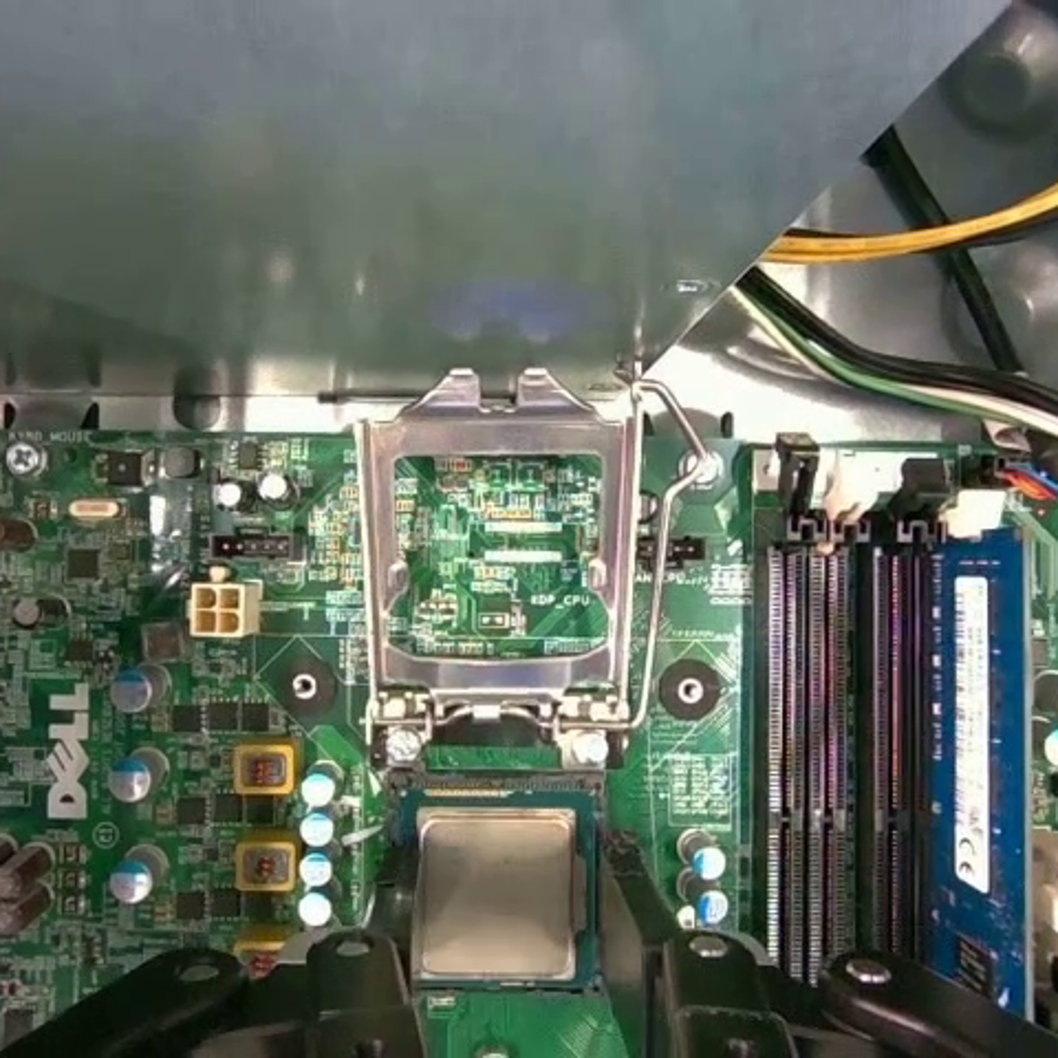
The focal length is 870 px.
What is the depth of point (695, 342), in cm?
18.2
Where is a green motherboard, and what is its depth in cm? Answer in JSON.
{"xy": [135, 516], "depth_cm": 17.1}
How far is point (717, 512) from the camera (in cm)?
17.2
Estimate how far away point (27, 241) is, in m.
0.092
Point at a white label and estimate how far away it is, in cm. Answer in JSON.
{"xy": [973, 589], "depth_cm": 15.1}
